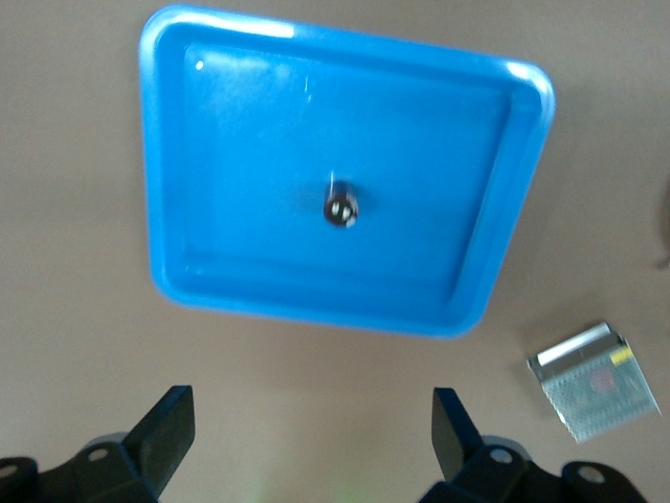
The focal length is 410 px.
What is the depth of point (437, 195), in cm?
38.9
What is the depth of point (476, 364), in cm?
47.8
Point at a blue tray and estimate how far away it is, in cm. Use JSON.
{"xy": [266, 110], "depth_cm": 35.4}
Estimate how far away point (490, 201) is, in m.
0.382
